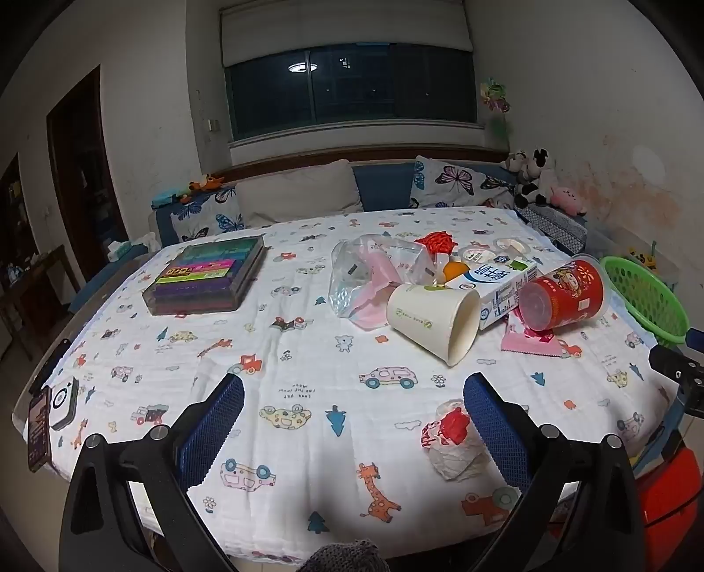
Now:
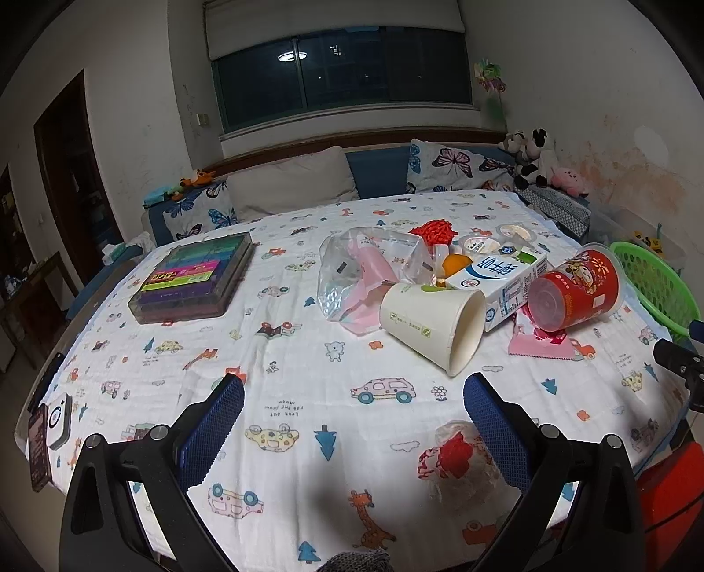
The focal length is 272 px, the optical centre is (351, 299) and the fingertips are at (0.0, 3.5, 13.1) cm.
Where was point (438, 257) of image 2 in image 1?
[439, 264]
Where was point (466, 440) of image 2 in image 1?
[463, 412]
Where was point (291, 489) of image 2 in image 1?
[302, 463]
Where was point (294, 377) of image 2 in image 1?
[306, 365]
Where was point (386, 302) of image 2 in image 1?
[393, 300]
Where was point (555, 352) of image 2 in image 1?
[544, 349]
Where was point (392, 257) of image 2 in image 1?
[398, 262]
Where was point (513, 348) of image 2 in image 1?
[505, 345]
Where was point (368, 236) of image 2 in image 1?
[378, 242]
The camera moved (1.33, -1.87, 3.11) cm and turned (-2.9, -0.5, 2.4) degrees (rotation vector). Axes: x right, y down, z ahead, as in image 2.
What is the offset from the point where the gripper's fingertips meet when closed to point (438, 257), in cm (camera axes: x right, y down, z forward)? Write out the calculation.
Same point in image 1: (439, 264)
Lens distortion: small
Without the rotation = (439, 264) rotated by (2.9, 0.5, -2.4) degrees = (441, 246)
Shift in y = 246 - 257 = -11 px
Pixels from centre = 246 - 299 = -53 px
Depth = (focal length * move down - pixels from centre * move ahead) / shift = (272 * (-1.87) - (-53) * 3.11) / (-11) = (-508.64 - (-164.83)) / (-11) = -343.81 / (-11) = 31.3 cm
Right of the camera ≈ 10.6 cm
Down from the camera ≈ -5.1 cm
Offset = (right, down, depth) - fingertips = (10.6, -5.1, 31.3) - (0.0, 3.5, 13.1) = (10.6, -8.6, 18.2) cm
Between the fingers? no
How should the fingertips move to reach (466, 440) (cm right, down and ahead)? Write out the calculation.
Same point in image 1: (463, 412)
Lens distortion: too large to triangulate
Depth ≈ 14.0 cm
Right of the camera ≈ 7.1 cm
Down from the camera ≈ 8.7 cm
Offset = (right, down, depth) - fingertips = (7.1, 8.7, 14.0) - (0.0, 3.5, 13.1) = (7.1, 5.2, 0.9) cm
Between the fingers? no
